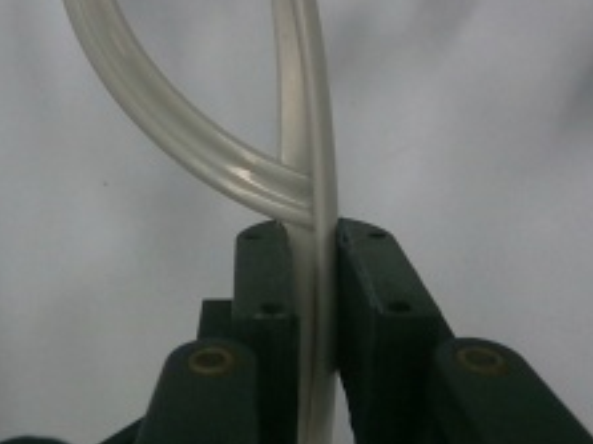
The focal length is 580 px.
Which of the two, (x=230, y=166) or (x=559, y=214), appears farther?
(x=559, y=214)

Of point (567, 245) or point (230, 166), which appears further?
point (567, 245)

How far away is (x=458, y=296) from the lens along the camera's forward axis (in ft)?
0.463

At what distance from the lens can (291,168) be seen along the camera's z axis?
0.090m

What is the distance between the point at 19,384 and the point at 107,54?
0.266ft

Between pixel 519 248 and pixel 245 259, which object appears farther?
pixel 519 248

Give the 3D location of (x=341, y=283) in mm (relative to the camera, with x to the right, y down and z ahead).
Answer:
(7, 9, 90)

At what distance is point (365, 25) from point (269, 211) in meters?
0.078

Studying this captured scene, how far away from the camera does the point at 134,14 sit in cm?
14.2

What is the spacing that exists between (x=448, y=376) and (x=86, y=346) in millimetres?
93

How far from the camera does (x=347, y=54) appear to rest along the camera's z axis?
0.146 m

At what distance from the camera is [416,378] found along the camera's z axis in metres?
0.074

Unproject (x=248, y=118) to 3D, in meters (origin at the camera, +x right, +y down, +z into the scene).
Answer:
(-0.012, -0.025, 0.142)

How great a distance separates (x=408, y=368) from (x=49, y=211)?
3.82 inches

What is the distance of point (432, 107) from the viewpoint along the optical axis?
14.6 cm

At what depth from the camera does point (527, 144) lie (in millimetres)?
148

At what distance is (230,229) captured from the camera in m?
0.138

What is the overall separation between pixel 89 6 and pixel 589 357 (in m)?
0.134

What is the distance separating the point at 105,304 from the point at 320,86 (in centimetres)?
7.5

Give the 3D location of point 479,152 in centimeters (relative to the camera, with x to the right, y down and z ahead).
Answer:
(4.5, -1.7, 14.6)

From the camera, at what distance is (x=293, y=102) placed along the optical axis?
9.3cm
